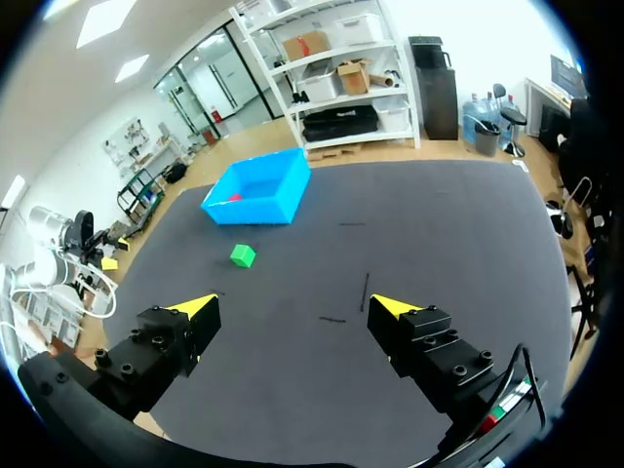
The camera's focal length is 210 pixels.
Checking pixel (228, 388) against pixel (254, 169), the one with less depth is pixel (228, 388).
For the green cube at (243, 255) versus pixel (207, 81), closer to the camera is the green cube at (243, 255).
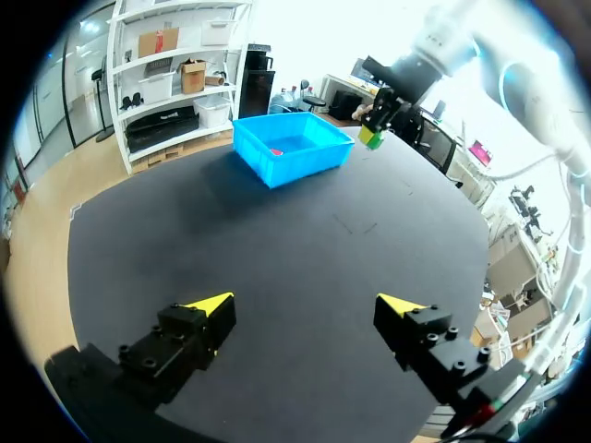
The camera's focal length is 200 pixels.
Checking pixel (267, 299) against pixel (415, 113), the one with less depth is pixel (267, 299).
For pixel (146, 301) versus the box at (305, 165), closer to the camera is pixel (146, 301).
